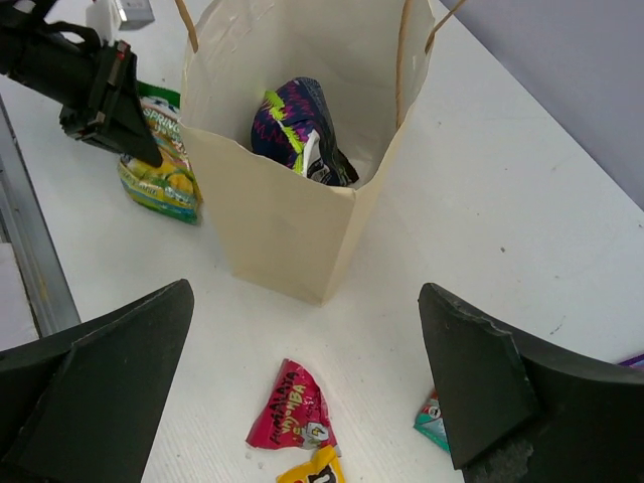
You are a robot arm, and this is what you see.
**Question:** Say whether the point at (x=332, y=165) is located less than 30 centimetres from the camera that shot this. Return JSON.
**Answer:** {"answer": false}

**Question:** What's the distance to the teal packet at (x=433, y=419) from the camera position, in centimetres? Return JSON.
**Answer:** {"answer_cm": 40.2}

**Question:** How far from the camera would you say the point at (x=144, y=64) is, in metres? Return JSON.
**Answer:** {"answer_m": 0.584}

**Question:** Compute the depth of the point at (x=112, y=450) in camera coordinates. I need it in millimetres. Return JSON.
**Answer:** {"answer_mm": 94}

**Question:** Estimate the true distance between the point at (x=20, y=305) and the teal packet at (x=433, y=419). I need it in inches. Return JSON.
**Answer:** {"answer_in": 18.0}

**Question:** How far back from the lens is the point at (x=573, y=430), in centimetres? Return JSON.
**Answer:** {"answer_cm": 6.1}

